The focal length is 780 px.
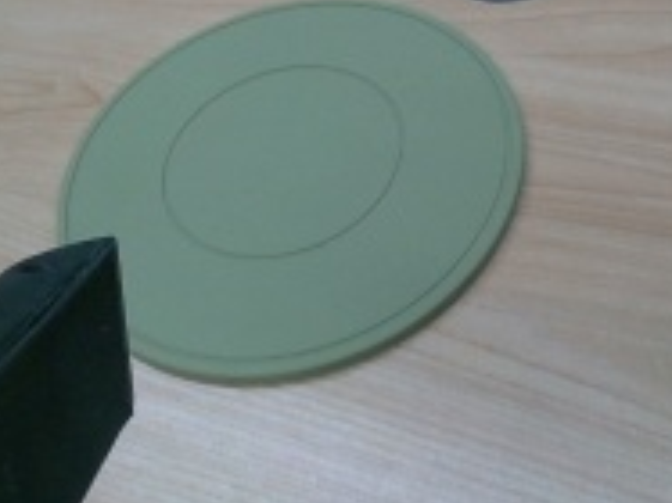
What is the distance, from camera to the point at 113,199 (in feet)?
0.907

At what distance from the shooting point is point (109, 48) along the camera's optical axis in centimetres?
32.5

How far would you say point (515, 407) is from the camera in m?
0.205

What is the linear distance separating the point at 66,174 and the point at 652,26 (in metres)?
0.216

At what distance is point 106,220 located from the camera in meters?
0.272

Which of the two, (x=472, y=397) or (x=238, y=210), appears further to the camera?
(x=238, y=210)

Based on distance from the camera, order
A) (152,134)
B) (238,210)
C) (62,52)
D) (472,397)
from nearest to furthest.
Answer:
(472,397), (238,210), (152,134), (62,52)

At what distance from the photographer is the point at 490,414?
0.206 metres

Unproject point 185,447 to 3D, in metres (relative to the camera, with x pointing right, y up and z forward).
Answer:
(-0.041, -0.054, 0.221)

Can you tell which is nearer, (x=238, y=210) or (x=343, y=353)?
(x=343, y=353)

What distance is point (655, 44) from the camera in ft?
0.858

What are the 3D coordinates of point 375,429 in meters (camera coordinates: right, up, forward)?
(0.011, -0.048, 0.211)

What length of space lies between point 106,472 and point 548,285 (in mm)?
134

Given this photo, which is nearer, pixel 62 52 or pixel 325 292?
pixel 325 292

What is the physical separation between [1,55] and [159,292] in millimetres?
157

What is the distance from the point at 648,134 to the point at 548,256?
0.183 feet

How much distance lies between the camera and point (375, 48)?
28.9 centimetres

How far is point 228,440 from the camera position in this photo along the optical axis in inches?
8.65

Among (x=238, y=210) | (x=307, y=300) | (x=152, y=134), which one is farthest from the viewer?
(x=152, y=134)

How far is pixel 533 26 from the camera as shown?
27.9 cm

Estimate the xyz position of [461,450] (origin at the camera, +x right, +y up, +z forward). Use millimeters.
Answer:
(33, -52, 203)

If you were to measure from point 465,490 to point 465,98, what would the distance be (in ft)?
0.434

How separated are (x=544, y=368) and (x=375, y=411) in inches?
1.86
